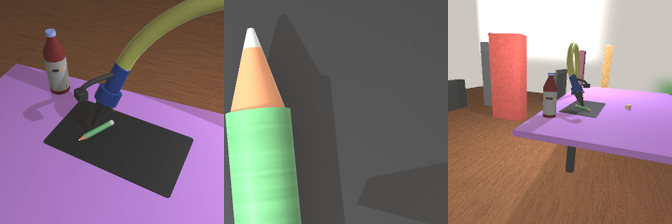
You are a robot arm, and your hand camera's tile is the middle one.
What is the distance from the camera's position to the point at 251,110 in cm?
11.9

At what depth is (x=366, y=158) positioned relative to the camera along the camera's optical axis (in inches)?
5.25

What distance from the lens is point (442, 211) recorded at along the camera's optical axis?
13.2 cm

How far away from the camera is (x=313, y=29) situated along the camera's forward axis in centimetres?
13.7

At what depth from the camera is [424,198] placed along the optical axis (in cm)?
13.2

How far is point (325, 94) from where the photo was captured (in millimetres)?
135

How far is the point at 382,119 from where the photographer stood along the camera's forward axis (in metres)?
0.13

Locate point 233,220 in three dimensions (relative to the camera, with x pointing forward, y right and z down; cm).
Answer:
(13.2, -2.7, 2.9)

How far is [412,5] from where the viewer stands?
0.14m

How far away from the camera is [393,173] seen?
0.13 metres

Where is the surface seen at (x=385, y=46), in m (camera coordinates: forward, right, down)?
(0.136, 0.013, -0.018)

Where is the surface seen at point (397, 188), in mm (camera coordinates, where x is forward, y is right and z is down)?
(133, 16, 20)
